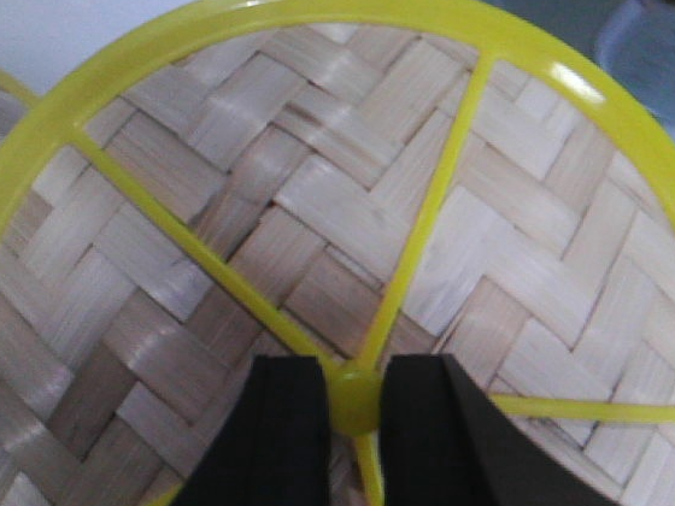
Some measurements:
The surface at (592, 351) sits 0.137 metres from the camera.
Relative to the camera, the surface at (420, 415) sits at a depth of 0.099 metres.
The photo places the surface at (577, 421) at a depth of 0.133 metres.
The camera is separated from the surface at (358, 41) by 0.154 metres.
